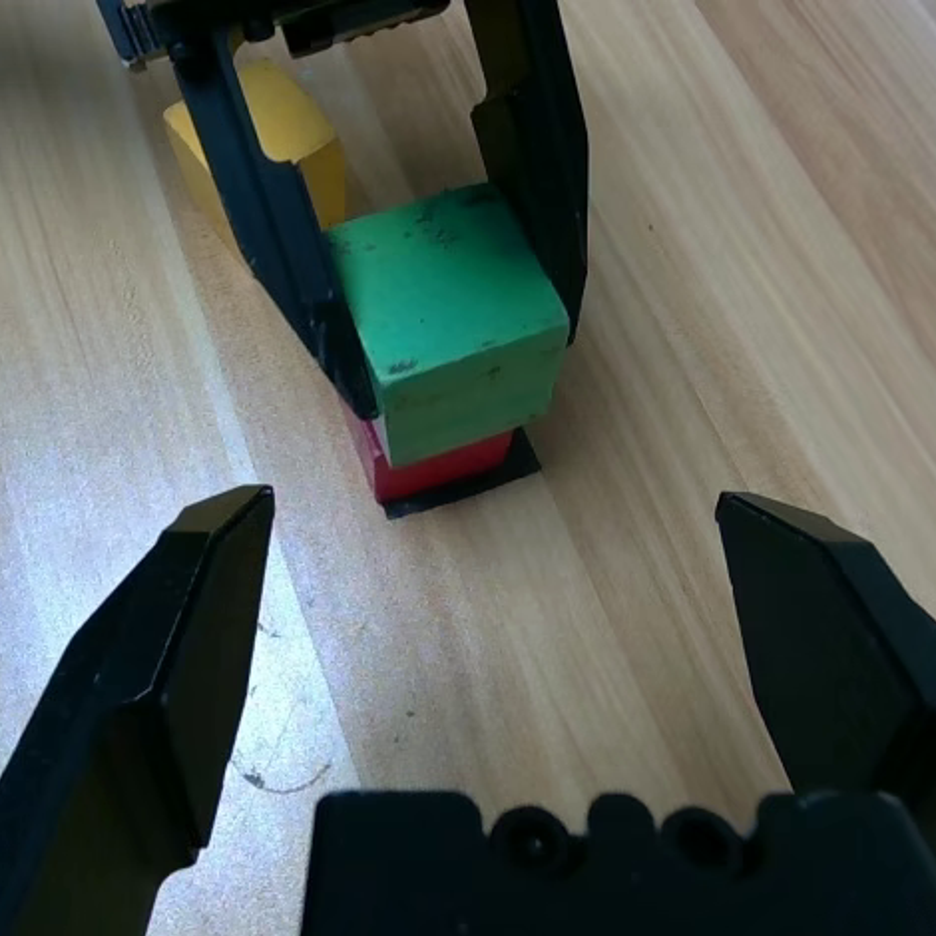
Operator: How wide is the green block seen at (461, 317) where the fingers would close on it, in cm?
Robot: Just about 4.0 cm.
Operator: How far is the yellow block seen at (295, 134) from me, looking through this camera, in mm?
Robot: Roughly 229 mm.
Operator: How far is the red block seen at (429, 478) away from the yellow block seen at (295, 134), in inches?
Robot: Around 4.2 in.
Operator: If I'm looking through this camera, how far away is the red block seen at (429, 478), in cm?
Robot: Close to 22.4 cm.
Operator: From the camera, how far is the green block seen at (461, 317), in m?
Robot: The depth is 0.156 m.
